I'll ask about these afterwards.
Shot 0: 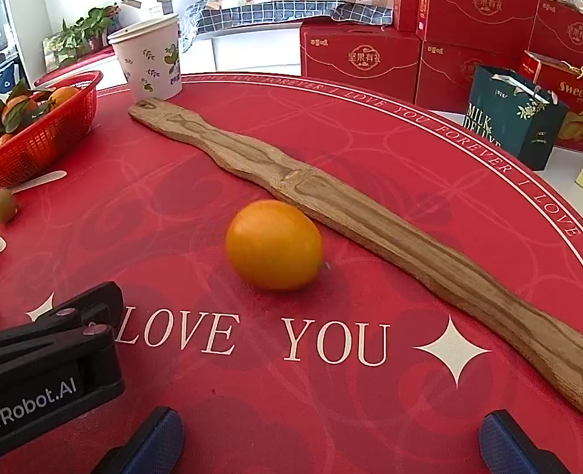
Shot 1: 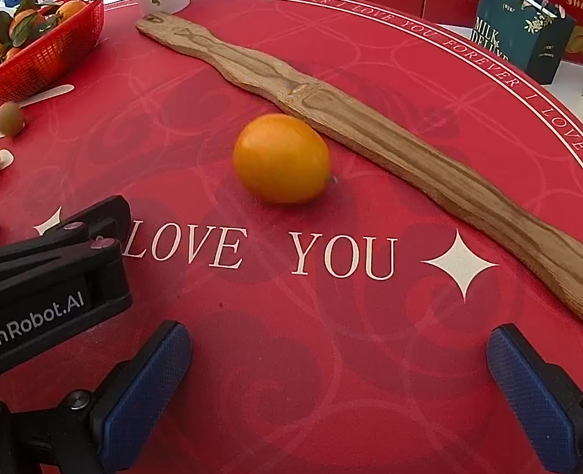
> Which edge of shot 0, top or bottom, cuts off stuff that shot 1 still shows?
bottom
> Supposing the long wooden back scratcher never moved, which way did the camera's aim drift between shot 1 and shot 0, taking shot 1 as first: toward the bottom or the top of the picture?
the top
